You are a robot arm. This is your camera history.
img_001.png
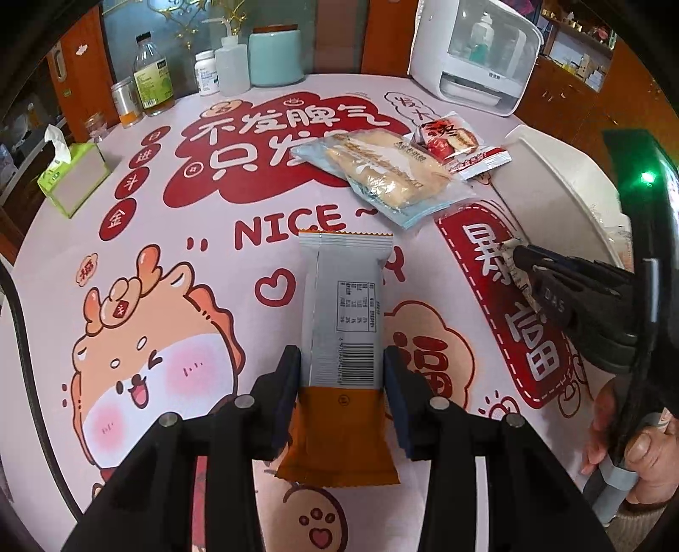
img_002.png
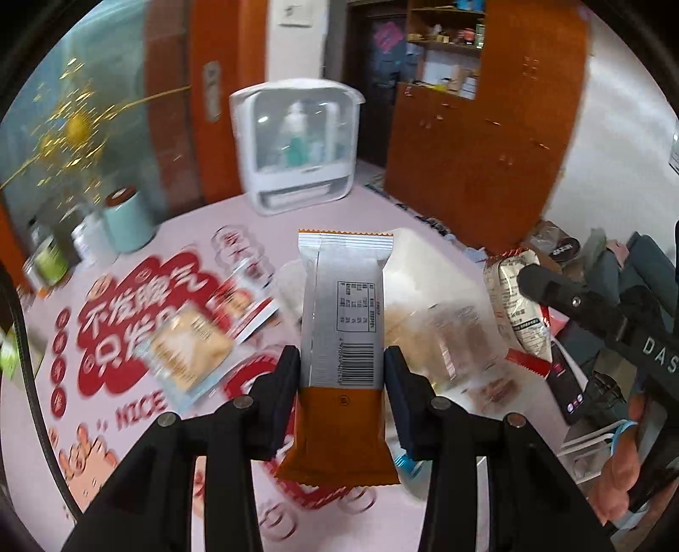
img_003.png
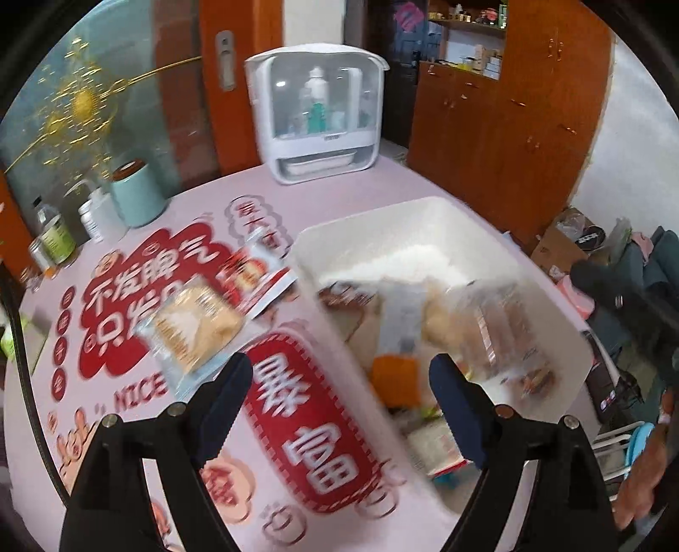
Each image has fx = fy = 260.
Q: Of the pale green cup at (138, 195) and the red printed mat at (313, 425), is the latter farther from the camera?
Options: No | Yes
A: No
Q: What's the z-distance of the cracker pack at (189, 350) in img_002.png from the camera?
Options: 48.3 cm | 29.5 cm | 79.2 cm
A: 29.5 cm
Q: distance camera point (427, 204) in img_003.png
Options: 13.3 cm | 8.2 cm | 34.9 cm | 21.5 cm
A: 34.9 cm
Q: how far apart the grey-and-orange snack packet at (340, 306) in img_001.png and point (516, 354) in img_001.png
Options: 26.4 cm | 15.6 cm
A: 15.6 cm
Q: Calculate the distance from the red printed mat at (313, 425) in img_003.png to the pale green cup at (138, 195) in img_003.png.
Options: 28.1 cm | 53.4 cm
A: 53.4 cm
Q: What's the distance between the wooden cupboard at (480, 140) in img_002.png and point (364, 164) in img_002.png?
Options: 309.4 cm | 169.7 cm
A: 169.7 cm
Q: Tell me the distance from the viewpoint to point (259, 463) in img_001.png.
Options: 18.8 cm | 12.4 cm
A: 12.4 cm
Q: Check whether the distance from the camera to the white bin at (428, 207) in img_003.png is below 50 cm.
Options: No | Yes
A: Yes
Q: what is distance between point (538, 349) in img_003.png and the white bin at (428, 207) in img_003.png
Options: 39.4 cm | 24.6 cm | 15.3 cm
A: 24.6 cm
